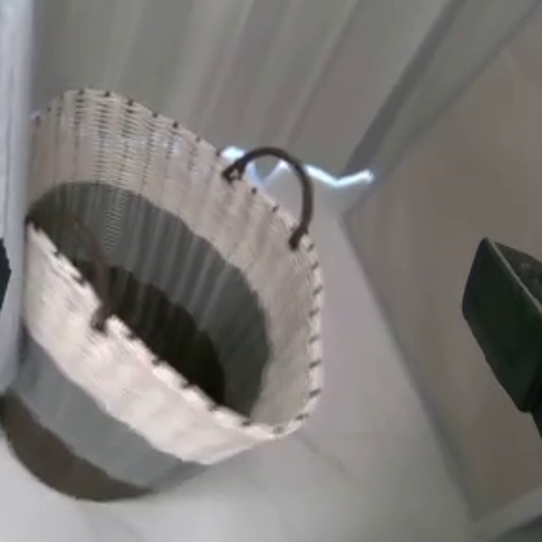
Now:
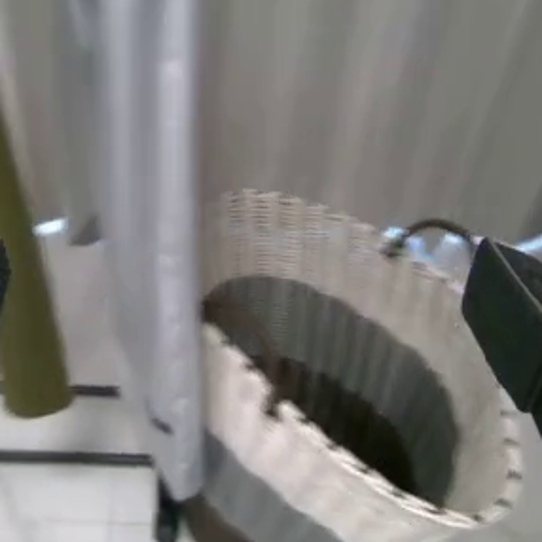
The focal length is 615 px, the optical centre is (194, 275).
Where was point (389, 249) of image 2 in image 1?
[227, 171]
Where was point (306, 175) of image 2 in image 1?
[152, 81]
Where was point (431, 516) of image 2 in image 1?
[240, 429]
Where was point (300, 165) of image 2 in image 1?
[147, 70]
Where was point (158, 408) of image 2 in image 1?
out of view
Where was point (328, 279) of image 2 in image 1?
[165, 193]
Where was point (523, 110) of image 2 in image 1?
[363, 49]
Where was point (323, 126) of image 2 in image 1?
[175, 31]
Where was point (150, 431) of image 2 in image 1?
out of view
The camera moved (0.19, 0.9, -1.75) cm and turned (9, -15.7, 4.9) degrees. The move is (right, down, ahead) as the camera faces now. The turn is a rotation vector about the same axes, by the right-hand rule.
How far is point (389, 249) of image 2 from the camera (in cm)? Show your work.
Match in image 1: (227, 171)
Lens distortion: small
Without the rotation = (227, 171) rotated by (-9, 15.7, -4.9) degrees = (396, 256)
Disparity in x = 396 − 389 = 7 px, too small to triangulate
Depth by eye ≈ 83.2 cm
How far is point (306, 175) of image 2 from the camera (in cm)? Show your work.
Match in image 1: (152, 81)
Lens distortion: small
Without the rotation = (152, 81) rotated by (-9, 15.7, -4.9) degrees = (309, 178)
Disparity in x = 309 − 306 = 3 px, too small to triangulate
Depth by eye ≈ 145.0 cm
